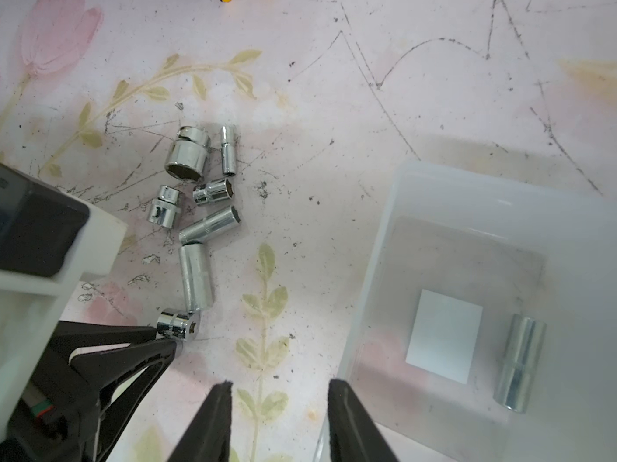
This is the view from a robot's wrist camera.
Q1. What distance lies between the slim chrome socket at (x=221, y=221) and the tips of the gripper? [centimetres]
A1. 14.6 centimetres

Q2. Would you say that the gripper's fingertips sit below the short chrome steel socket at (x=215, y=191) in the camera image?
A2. yes

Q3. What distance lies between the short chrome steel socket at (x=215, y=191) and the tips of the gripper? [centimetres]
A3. 15.9 centimetres

